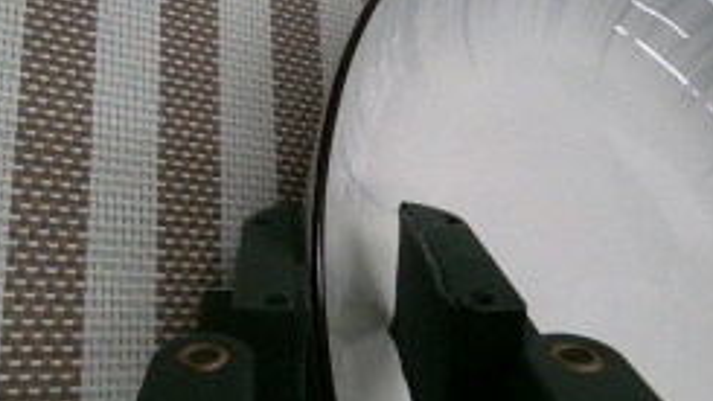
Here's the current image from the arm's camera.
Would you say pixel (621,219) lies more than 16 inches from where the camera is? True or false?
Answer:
False.
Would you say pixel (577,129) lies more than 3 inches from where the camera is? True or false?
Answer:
True.
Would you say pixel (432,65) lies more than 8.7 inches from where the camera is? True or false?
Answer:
False.
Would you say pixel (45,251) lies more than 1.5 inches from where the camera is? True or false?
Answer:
True.
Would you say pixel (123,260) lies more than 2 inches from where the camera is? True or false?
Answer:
True.
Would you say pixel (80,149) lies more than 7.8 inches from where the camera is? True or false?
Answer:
False.
